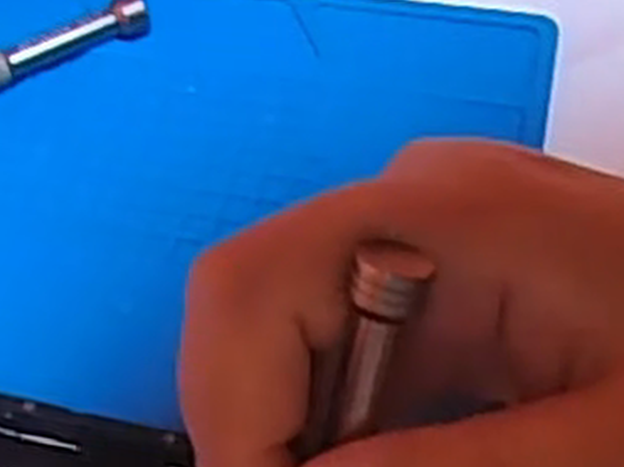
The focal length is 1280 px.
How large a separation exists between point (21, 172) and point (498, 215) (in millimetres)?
165

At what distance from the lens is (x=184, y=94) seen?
1.125ft

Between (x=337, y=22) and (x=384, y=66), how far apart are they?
0.070ft

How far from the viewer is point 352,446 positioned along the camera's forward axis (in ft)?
0.617

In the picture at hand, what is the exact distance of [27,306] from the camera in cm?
29.6

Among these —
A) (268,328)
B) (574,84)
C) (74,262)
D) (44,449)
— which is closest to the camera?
(268,328)

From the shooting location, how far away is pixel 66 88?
13.39 inches

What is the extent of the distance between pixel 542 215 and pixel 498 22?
16.5 cm

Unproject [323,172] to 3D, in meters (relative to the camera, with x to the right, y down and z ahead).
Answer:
(0.003, -0.015, 0.322)

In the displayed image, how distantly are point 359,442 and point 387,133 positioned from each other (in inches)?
6.03

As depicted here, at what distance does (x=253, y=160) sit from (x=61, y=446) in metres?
0.092

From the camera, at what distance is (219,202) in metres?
0.316

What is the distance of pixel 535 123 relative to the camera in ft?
1.096

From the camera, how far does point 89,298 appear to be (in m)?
0.298

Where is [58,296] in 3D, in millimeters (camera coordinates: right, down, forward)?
(-60, 15, 298)

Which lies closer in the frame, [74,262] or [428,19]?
[74,262]

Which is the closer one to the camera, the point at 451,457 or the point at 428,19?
the point at 451,457

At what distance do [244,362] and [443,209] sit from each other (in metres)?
0.037

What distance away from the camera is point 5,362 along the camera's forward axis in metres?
0.285

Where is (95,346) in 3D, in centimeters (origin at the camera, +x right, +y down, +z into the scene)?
(-4.9, 2.6, 28.8)

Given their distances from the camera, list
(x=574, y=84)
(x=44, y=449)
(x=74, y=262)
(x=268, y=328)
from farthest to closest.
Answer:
1. (x=574, y=84)
2. (x=74, y=262)
3. (x=44, y=449)
4. (x=268, y=328)

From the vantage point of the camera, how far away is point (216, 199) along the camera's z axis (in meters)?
0.317

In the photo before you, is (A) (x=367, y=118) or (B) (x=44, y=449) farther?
(A) (x=367, y=118)
